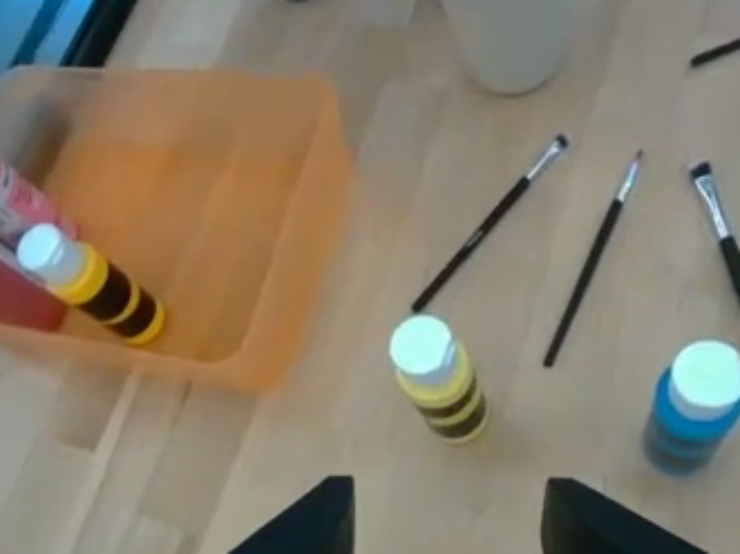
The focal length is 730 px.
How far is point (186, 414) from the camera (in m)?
0.438
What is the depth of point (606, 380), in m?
0.379
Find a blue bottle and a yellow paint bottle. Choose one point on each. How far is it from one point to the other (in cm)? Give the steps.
Blue bottle: pixel (698, 405), depth ≈ 26.7 cm
Yellow paint bottle: pixel (434, 374), depth ≈ 30.2 cm
Offset in the image plane ≈ 9.6 cm
Depth offset = 30.2 - 26.7 = 3.5 cm
Total distance = √(offset in the image plane² + depth offset²) = √(9.6² + 3.5²) = 10.2 cm
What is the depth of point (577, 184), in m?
0.422
